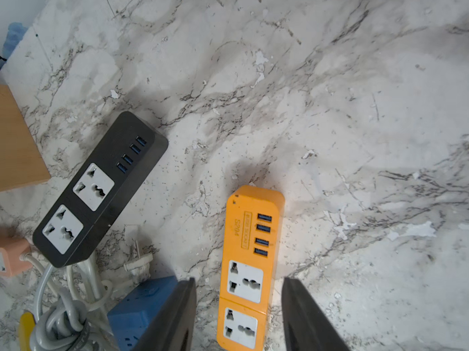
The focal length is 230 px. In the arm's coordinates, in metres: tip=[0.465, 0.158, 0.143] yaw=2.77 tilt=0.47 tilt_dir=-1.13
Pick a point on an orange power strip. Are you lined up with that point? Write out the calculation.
Orange power strip: pixel (254, 205)
Where the gripper would land: (276, 212)
Gap right in the picture ≈ -0.019 m
Gap up in the picture ≈ 0.004 m
Picture right, in the arm's axes = (cos(yaw), sin(yaw)) = (cos(2.77), sin(2.77)) = (-0.932, 0.363)
Picture up, in the arm's axes = (-sin(yaw), cos(yaw)) = (-0.363, -0.932)
Move = gap right × picture right + gap up × picture up = -0.019 × (-0.932, 0.363) + 0.004 × (-0.363, -0.932) = (0.016, -0.011) m
Target = tip + move = (0.465, 0.158) + (0.016, -0.011) = (0.481, 0.147) m
Distance to move = √(0.016² + (-0.011)²) = 0.019 m
Lined up (within 0.02 m)? 0.019 < 0.02, so yes
